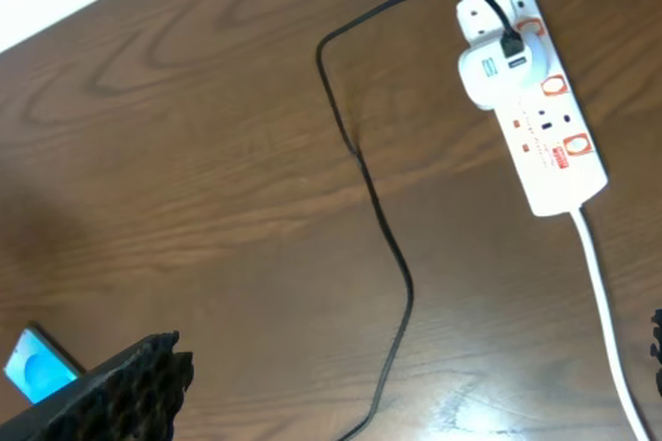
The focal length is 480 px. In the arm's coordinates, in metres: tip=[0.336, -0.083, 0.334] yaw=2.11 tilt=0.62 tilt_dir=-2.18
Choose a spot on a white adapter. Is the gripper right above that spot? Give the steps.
White adapter: pixel (490, 73)
Where the gripper would land: (510, 270)
Gap right in the picture ≈ -0.008 m
Gap up in the picture ≈ 0.158 m
Picture right, in the arm's axes = (cos(yaw), sin(yaw)) = (cos(2.11), sin(2.11)) = (-0.513, 0.858)
Picture up, in the arm's axes = (-sin(yaw), cos(yaw)) = (-0.858, -0.513)
Move = gap right × picture right + gap up × picture up = -0.008 × (-0.513, 0.858) + 0.158 × (-0.858, -0.513) = (-0.131, -0.088) m
Goal = tip + move = (0.336, -0.083) + (-0.131, -0.088) = (0.205, -0.171) m
Distance to move = √((-0.131)² + (-0.088)²) = 0.158 m
Lined up (within 0.02 m)? 0.158 ≥ 0.02, so no
